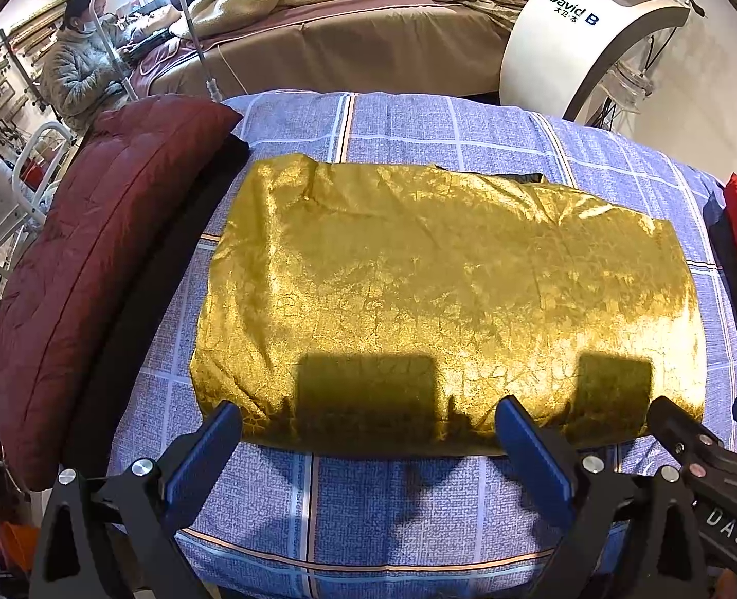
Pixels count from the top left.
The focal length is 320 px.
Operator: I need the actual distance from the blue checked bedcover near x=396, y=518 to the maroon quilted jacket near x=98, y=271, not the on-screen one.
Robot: Approx. 346 millimetres
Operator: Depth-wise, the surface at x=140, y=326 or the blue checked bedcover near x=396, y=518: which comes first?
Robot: The blue checked bedcover near x=396, y=518
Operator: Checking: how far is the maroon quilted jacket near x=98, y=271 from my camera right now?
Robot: Approx. 212 millimetres
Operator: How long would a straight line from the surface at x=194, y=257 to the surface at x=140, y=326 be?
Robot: Approx. 101 millimetres
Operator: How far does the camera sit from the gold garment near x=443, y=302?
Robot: Approx. 216 millimetres
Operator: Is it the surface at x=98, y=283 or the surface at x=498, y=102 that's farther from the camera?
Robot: The surface at x=498, y=102
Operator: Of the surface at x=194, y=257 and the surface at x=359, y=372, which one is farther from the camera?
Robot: The surface at x=194, y=257
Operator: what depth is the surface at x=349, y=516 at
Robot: Approx. 220 millimetres
